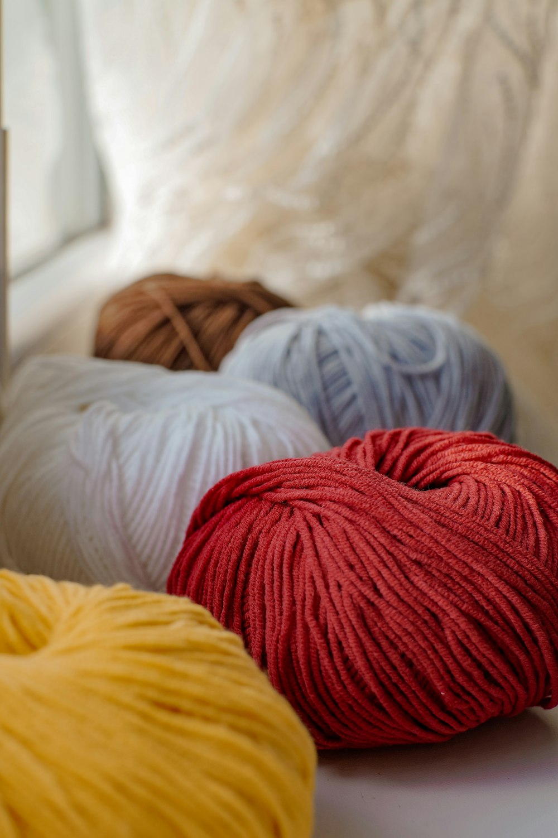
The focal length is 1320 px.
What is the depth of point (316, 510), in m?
0.380
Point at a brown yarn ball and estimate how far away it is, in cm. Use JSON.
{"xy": [179, 320], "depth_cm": 57.0}
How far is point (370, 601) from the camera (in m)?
0.365
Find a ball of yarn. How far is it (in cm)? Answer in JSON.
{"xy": [377, 370], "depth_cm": 49.1}
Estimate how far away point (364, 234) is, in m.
0.728
